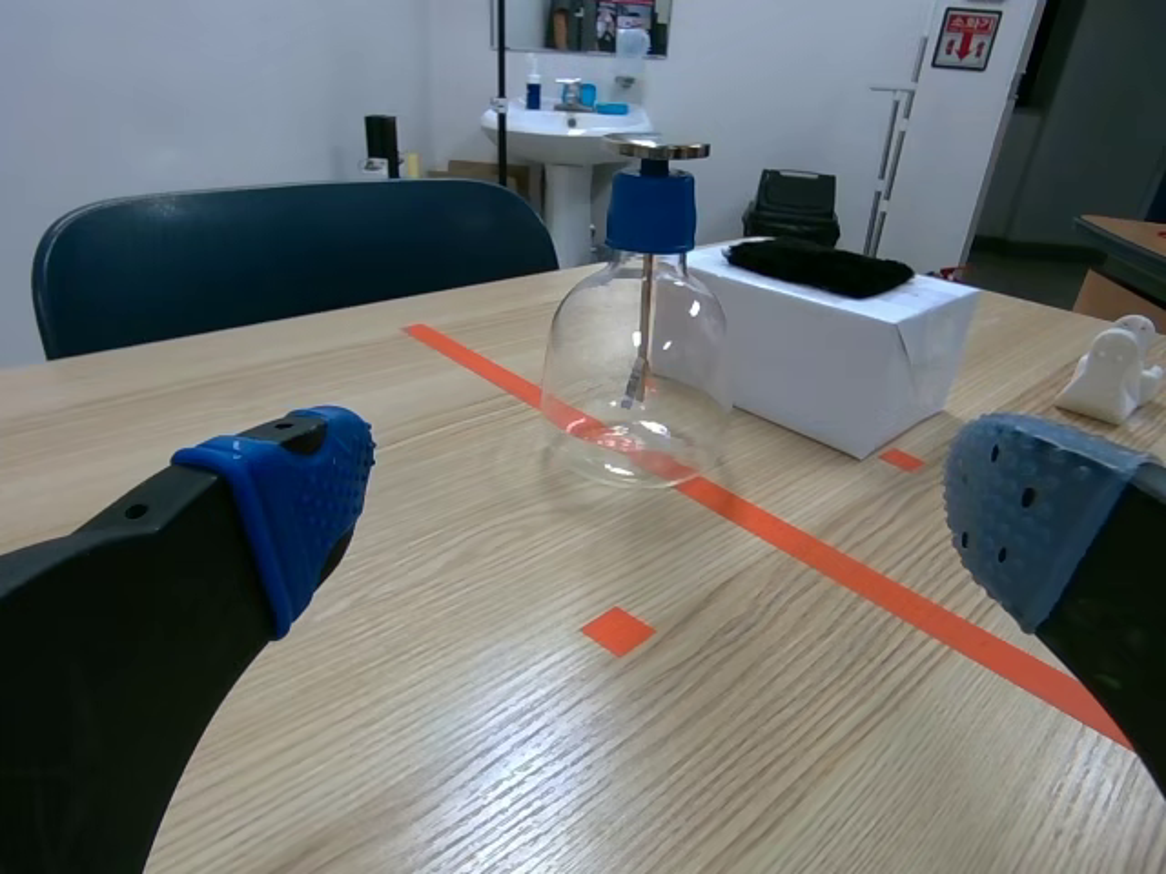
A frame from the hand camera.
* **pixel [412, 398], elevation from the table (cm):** 0
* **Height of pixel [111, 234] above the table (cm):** 5
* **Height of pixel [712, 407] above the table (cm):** 4
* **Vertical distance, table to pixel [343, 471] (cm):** 12
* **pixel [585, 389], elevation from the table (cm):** 5
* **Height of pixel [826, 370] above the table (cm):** 4
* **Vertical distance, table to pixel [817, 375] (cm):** 4
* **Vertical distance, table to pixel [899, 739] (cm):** 0
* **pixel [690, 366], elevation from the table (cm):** 6
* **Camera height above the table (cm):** 18
